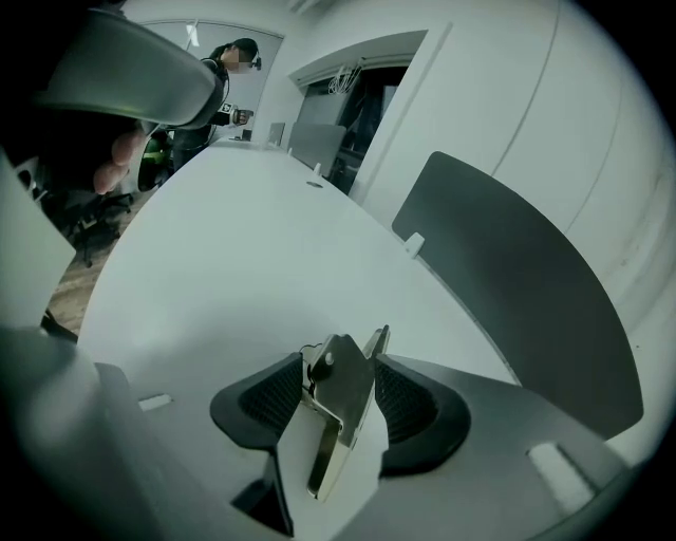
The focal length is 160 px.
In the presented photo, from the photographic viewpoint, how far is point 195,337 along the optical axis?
0.368 feet

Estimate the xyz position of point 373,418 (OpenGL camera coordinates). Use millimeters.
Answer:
(33, -133, -112)

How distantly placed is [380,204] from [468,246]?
557 mm

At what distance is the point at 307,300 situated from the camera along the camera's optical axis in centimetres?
19.0

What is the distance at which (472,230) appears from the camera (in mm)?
258

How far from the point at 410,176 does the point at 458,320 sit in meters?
0.605

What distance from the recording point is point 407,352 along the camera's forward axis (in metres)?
0.179

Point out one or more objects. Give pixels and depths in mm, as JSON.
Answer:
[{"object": "desk", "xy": [211, 275], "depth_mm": 164}]

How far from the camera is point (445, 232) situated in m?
0.307

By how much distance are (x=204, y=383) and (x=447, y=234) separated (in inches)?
17.44

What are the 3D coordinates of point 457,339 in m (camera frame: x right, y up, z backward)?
(0.208, -0.118, -0.225)

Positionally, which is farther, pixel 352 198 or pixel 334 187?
pixel 352 198

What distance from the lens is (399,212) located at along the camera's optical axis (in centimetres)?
39.5

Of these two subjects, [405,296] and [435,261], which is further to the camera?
[435,261]

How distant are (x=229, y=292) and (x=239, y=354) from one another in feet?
0.237

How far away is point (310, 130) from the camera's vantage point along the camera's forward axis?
774 millimetres

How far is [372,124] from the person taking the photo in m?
1.035

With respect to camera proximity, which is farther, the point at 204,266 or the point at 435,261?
the point at 435,261
